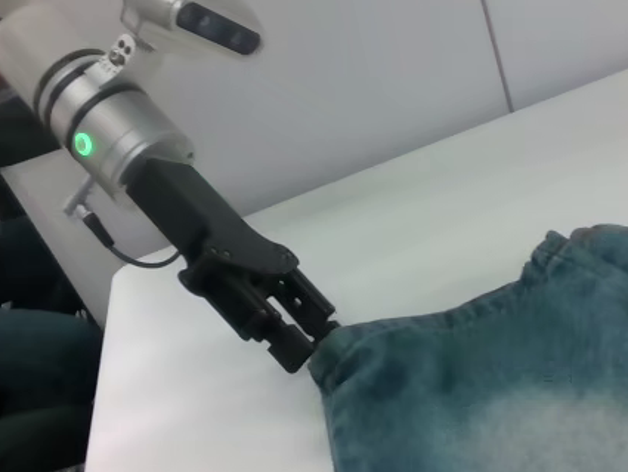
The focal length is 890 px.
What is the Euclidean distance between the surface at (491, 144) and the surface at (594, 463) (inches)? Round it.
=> 18 in
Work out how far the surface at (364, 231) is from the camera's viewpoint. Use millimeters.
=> 693 mm
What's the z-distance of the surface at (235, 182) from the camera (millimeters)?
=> 831 mm
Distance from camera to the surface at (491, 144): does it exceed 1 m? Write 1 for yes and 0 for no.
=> 0
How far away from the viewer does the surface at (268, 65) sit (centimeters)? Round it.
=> 80 cm
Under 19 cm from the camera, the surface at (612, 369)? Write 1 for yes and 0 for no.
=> 0
